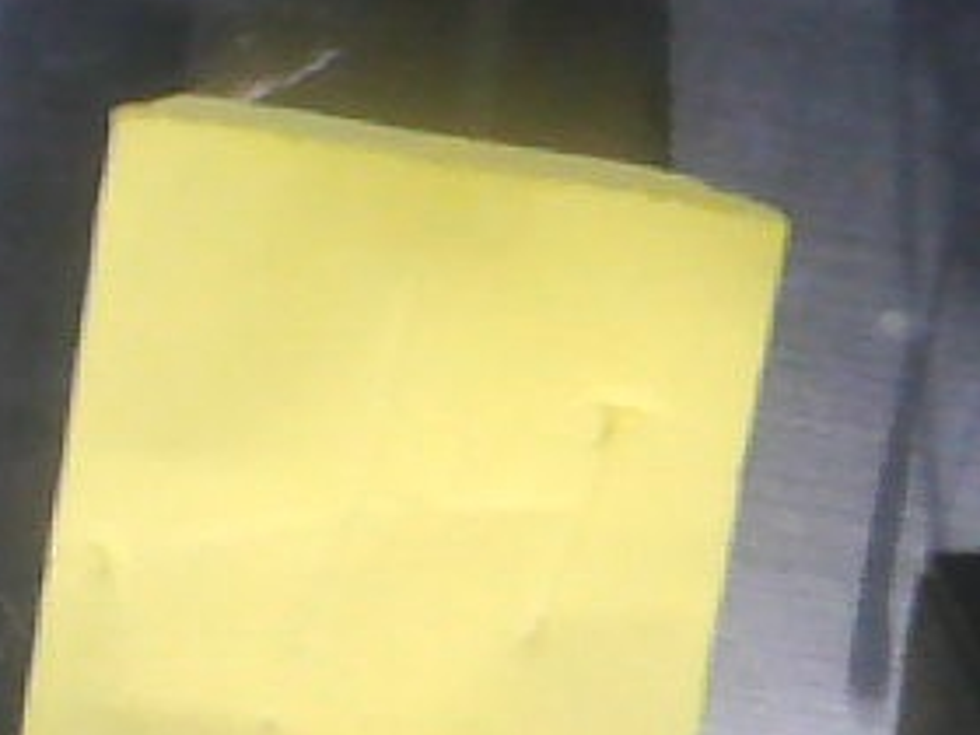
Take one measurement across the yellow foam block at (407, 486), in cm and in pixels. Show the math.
Real size ≈ 5.2 cm
Edge pixels: (67, 434), (725, 536)
Size in pixels = √((725 - 67)² + (536 - 434)²) = 666 px
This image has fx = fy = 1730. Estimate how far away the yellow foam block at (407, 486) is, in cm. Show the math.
Depth = focal length · real size / size in pixels = 1730 · 5.2 / 666 = 13.5 cm
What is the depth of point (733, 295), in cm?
13.4
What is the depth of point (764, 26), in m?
0.193
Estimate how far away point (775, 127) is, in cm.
19.4
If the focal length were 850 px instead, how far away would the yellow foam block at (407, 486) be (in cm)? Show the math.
Depth = focal length · real size / size in pixels = 850 · 5.2 / 666 = 6.6 cm
